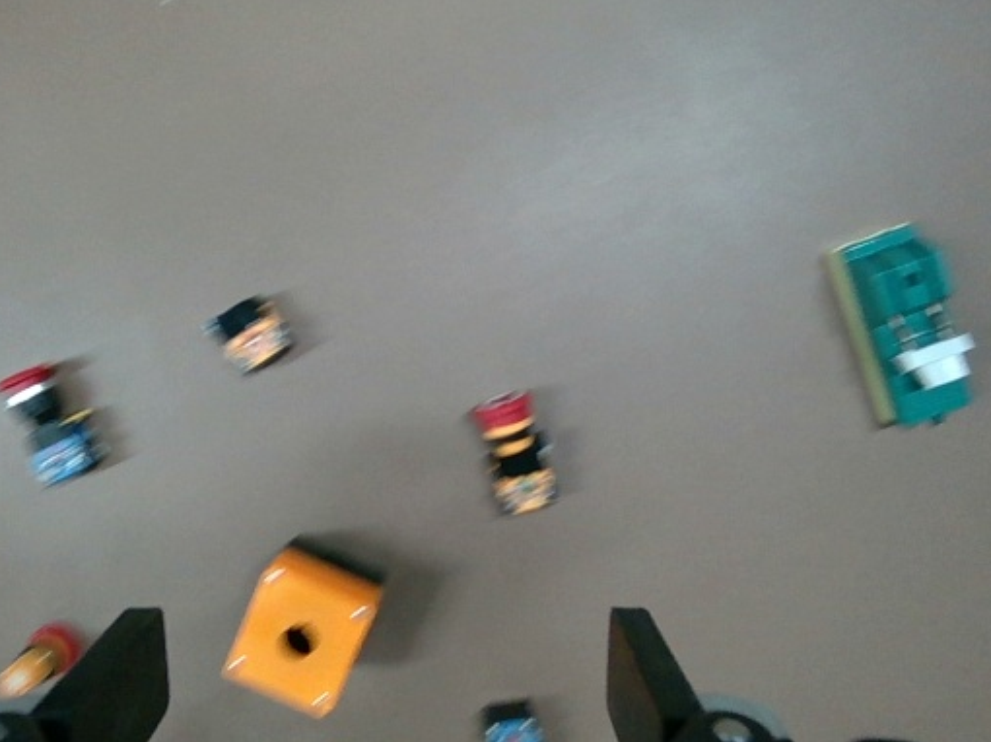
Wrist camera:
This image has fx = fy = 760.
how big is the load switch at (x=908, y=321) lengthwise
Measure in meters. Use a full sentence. The longest visible dimension of the load switch at (x=908, y=321) is 0.123 m.
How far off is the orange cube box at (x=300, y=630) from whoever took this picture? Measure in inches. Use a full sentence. The distance from the camera to the orange cube box at (x=300, y=630) is 18.9 in.
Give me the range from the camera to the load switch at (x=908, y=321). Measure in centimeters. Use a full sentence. From where the picture was taken, the load switch at (x=908, y=321) is about 45.5 cm away.
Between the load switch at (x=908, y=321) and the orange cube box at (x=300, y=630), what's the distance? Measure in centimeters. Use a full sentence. Going straight from the load switch at (x=908, y=321) to the orange cube box at (x=300, y=630) covers 42.3 cm.
